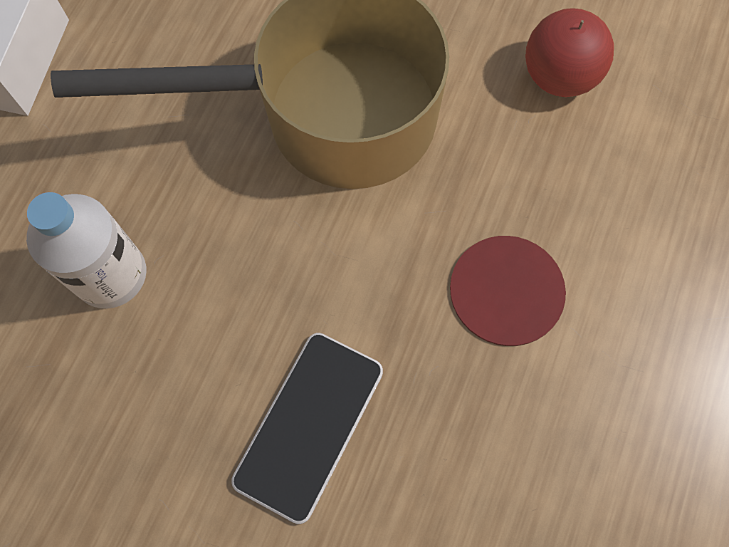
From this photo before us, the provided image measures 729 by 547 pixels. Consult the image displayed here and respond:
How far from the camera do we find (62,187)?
0.722 metres

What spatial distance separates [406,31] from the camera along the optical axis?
725 mm

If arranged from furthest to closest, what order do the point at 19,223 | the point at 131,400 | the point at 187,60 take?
the point at 187,60
the point at 19,223
the point at 131,400

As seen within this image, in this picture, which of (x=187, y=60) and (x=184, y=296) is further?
(x=187, y=60)

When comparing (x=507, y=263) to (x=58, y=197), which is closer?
(x=58, y=197)

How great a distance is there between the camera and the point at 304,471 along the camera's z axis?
2.058 feet

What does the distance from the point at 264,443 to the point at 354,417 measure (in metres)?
0.078

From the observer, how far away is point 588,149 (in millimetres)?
732

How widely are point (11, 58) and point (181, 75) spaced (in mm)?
185

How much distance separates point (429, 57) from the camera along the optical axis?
71.7 centimetres

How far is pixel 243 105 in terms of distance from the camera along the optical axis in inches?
29.55

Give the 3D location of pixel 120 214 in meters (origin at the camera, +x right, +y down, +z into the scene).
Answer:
(-0.230, -0.056, 0.713)

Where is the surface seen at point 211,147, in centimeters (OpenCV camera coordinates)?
(-14.9, -12.3, 73.6)

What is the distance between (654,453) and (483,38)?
43.3 centimetres

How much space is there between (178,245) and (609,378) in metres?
0.407

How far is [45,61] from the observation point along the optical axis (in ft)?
2.486

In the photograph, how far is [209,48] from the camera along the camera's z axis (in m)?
0.773
